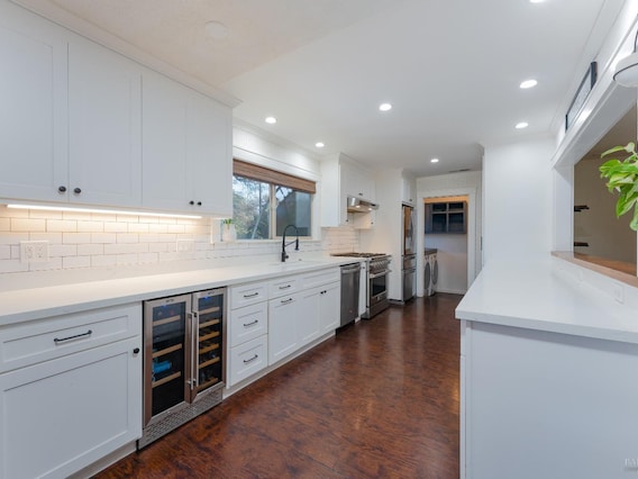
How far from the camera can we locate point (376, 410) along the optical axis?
2.08 meters

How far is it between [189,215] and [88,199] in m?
0.74

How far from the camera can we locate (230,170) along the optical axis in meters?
2.55

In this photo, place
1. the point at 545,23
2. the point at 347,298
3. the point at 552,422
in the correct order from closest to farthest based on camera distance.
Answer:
the point at 552,422
the point at 545,23
the point at 347,298

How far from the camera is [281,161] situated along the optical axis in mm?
3669

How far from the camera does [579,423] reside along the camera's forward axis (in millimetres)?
1079

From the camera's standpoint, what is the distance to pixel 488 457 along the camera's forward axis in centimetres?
121

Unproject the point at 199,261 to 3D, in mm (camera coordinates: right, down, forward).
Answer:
(-1091, 199, 2636)

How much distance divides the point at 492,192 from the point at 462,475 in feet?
11.3

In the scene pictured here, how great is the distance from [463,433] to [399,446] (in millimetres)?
614

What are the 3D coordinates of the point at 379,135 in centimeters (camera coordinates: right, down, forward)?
(71, -125, 360)

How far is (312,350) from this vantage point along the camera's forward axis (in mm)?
3174

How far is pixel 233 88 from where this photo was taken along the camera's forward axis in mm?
2371

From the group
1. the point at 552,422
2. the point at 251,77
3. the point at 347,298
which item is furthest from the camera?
the point at 347,298

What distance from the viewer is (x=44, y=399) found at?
125 cm

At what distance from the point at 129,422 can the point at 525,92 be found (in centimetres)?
368

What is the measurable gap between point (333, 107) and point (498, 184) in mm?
2448

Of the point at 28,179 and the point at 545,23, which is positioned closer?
the point at 28,179

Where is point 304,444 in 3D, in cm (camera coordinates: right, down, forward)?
(-9, 120, 173)

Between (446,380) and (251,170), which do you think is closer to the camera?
(446,380)

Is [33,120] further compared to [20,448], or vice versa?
[33,120]

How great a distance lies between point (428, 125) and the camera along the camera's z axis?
3.27m

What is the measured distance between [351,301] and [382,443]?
222 centimetres
